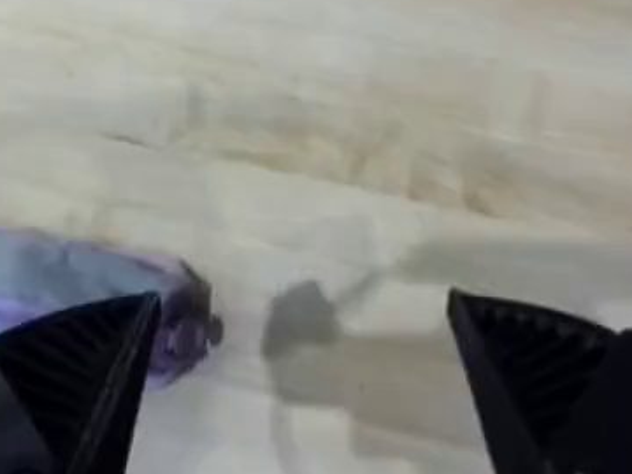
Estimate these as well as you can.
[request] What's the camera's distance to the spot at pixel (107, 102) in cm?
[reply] 41.2 centimeters
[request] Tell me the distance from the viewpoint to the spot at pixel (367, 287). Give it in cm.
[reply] 38.5 centimeters
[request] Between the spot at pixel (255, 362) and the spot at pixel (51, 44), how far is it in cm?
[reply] 24.7 centimeters
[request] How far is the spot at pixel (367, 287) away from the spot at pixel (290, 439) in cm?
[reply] 10.3 centimeters
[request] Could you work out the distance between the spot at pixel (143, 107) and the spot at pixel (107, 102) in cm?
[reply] 2.4 centimeters
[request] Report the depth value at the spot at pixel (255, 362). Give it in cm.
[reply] 38.9 centimeters
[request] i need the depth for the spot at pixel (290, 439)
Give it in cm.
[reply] 38.3 centimeters
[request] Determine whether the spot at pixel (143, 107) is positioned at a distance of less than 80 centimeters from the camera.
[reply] yep
